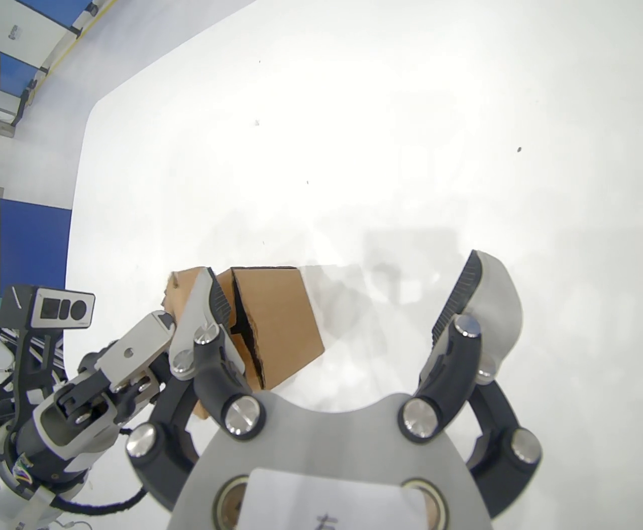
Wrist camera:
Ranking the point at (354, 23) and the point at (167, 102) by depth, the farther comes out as the point at (167, 102).
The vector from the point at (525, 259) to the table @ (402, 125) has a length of fourteen centimetres.
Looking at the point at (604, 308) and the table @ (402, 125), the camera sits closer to the point at (604, 308).
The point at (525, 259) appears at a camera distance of sixteen centimetres.
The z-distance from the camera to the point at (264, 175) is twenty-six centimetres.
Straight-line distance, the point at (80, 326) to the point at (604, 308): forty centimetres.
